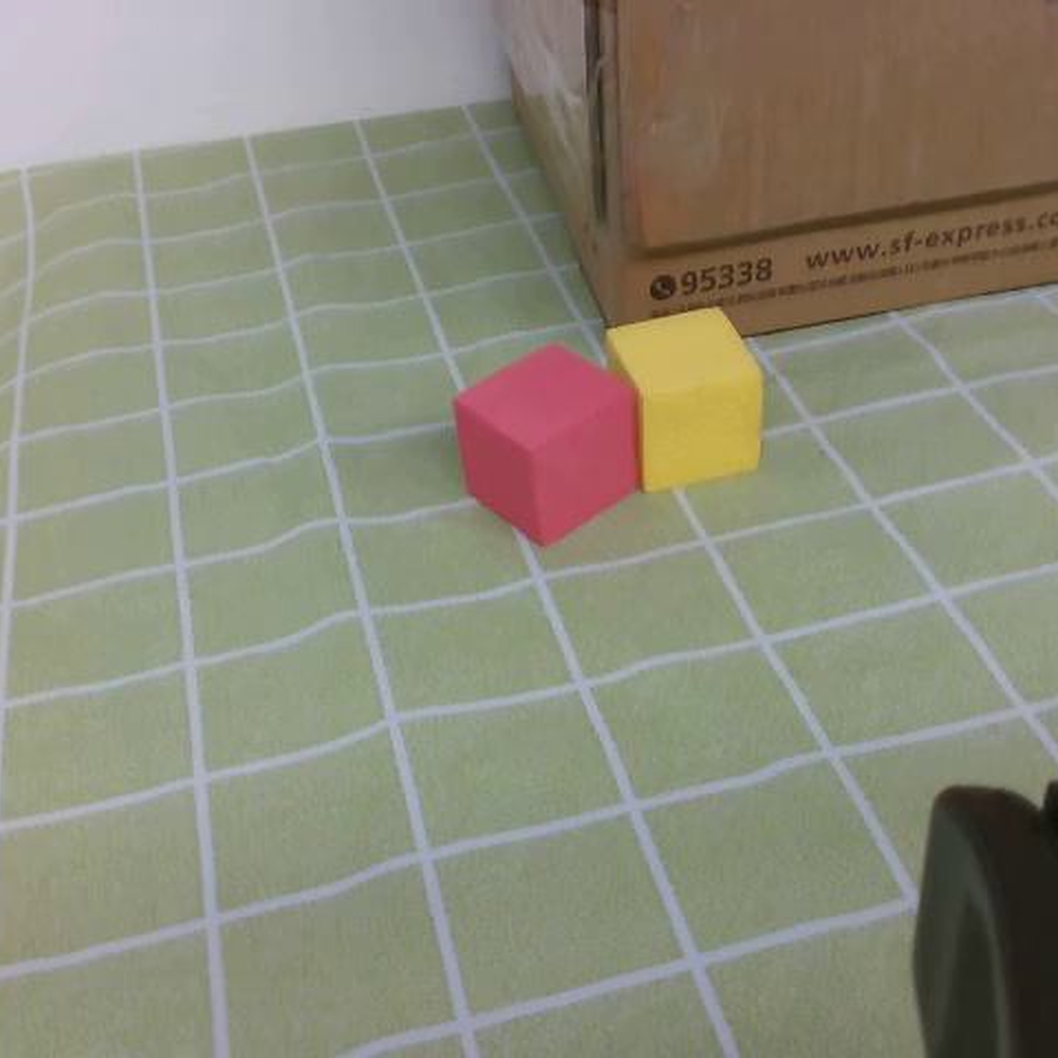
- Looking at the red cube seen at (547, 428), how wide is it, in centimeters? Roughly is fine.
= 6
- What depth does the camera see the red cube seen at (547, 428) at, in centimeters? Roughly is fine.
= 36
